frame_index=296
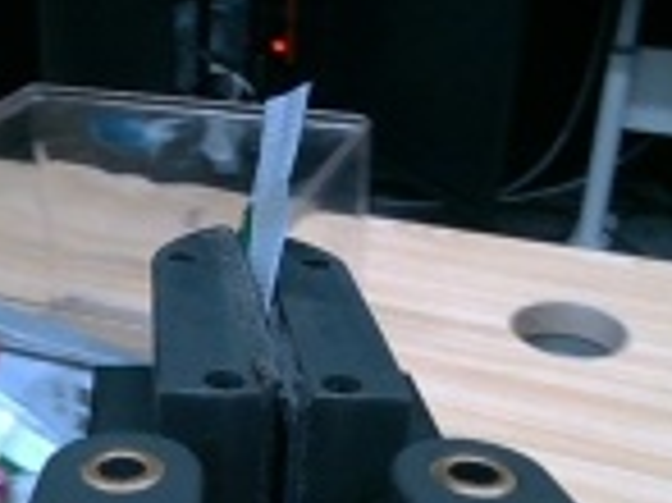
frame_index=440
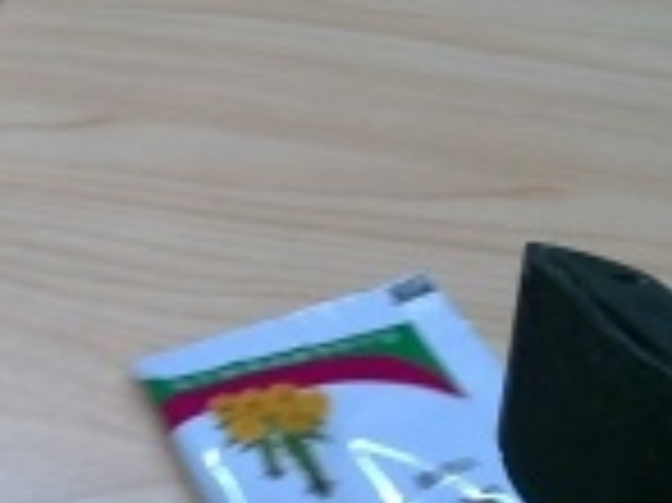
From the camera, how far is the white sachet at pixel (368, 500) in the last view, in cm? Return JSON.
{"value_cm": 17.8}

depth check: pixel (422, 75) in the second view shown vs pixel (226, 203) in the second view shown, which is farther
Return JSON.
{"value": "pixel (422, 75) in the second view shown"}

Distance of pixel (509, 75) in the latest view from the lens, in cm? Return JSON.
{"value_cm": 28.5}

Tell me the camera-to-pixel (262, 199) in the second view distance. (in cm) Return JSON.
{"value_cm": 24.1}

